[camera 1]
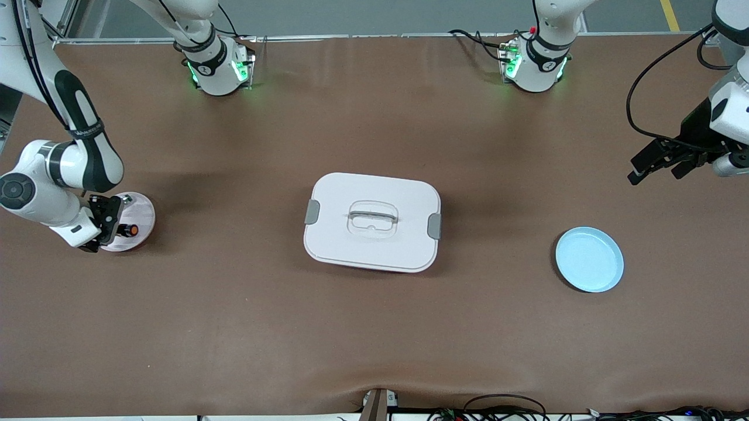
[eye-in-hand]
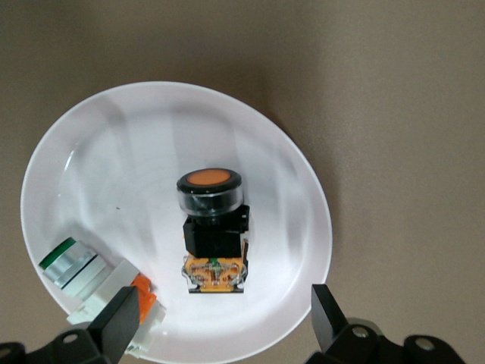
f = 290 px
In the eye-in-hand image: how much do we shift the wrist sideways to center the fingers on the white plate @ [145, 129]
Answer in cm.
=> left 4.5 cm
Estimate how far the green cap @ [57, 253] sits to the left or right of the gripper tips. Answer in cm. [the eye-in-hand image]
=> left 10.1 cm
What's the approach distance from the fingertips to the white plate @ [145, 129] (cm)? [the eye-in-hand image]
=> 1.3 cm
